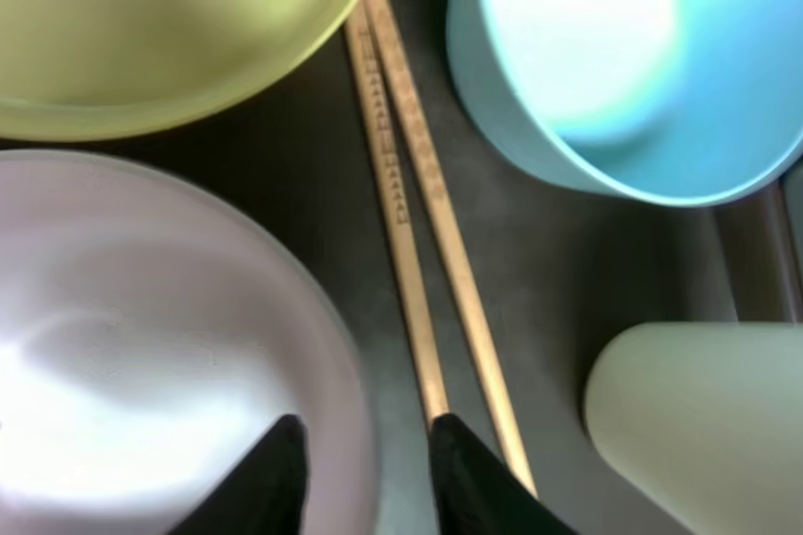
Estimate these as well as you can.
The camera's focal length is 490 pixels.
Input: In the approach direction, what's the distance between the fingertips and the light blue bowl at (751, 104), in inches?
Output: 3.5 in ahead.
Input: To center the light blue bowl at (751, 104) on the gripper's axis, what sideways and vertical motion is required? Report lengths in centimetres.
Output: It's 12.3 cm right and 5.2 cm up.
